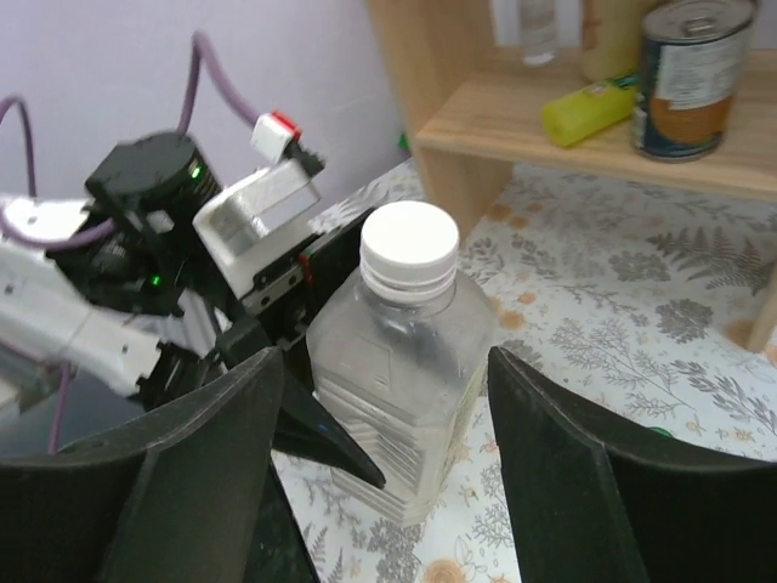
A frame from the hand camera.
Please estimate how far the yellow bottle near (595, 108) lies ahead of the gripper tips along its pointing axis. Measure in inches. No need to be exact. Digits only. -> 13
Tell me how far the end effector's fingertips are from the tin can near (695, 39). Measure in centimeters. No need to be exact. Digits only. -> 35
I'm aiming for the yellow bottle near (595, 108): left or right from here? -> right
